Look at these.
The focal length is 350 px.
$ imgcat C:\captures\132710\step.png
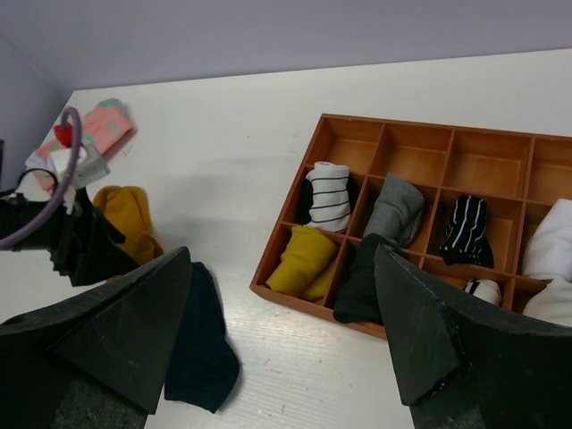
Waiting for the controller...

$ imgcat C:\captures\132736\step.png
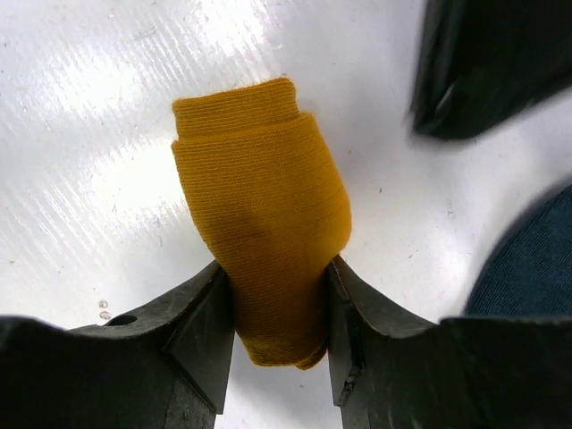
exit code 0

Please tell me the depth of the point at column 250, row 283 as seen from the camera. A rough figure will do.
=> approximately 11 cm
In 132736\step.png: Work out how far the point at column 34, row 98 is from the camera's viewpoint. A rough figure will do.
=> approximately 14 cm
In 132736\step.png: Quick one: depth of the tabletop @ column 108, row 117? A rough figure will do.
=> approximately 14 cm
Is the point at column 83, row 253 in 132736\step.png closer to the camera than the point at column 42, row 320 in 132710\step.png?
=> no
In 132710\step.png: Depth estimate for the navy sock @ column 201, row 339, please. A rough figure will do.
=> approximately 43 cm
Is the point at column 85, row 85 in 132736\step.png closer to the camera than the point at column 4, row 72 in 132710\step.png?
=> yes
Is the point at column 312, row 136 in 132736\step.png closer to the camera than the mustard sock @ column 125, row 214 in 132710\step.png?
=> yes
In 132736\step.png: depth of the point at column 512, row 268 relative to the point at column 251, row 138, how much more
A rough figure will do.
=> approximately 6 cm
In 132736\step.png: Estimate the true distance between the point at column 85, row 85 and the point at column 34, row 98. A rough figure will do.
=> approximately 2 cm
